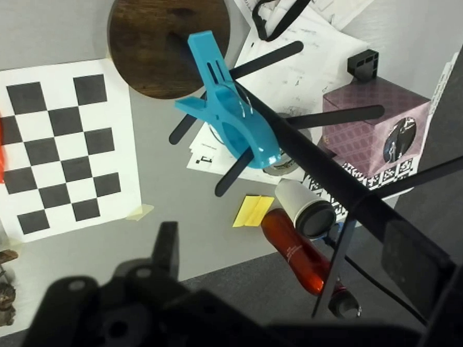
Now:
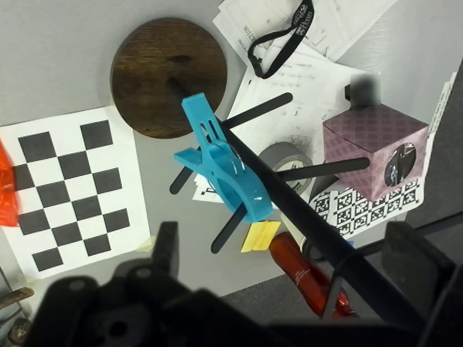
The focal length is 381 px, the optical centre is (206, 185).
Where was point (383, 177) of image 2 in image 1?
[382, 151]
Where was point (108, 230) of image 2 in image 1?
[98, 195]
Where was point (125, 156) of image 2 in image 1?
[119, 116]
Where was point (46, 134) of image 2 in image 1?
[37, 84]
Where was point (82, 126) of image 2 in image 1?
[75, 79]
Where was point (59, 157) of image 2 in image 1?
[49, 111]
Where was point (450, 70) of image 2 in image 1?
[452, 51]
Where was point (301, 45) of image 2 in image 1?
[307, 9]
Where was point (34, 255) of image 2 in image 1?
[19, 216]
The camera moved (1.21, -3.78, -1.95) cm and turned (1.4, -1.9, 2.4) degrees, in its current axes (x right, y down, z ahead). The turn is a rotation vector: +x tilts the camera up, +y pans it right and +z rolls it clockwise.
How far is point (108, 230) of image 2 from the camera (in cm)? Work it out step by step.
Match in image 1: (98, 195)
Lens distortion: small
Corrected for the turn = (98, 195) rotated by (-1.4, 1.9, -2.4) degrees = (112, 208)
Shift in y = 208 - 230 = -22 px
Pixels from centre = 208 - 185 = 23 px
Depth = (focal length * move down - pixels from centre * move ahead) / shift = (381 * (-3.78) - 23 * (-1.95)) / (-22) = (-1440.18 - (-44.85)) / (-22) = -1395.33 / (-22) = 63.4 cm
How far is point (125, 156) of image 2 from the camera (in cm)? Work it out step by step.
Match in image 1: (119, 116)
Lens distortion: small
Corrected for the turn = (119, 116) rotated by (-1.4, 1.9, -2.4) degrees = (130, 129)
Shift in y = 129 - 156 = -27 px
Pixels from centre = 129 - 185 = -56 px
Depth = (focal length * move down - pixels from centre * move ahead) / shift = (381 * (-3.78) - (-56) * (-1.95)) / (-27) = (-1440.18 - 109.2) / (-27) = -1549.38 / (-27) = 57.4 cm
